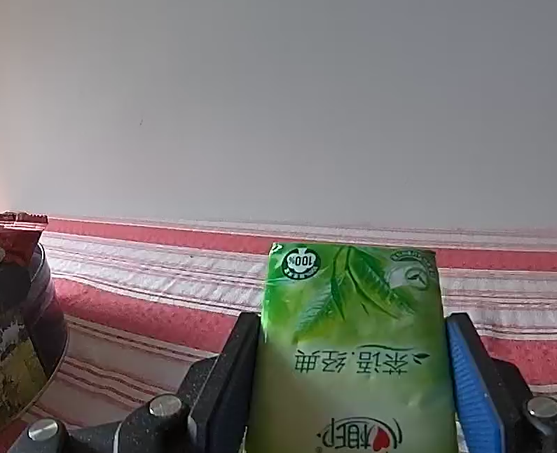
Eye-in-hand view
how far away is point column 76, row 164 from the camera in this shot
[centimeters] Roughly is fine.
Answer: Around 62 cm.
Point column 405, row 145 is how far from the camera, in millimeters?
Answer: Around 464 mm.
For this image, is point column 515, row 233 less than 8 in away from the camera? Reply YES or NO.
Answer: NO.
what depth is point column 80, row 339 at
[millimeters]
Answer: Around 317 mm.
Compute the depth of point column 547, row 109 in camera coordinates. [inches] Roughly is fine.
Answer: Around 16 in.
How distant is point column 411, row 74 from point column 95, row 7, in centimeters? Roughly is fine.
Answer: Around 45 cm.
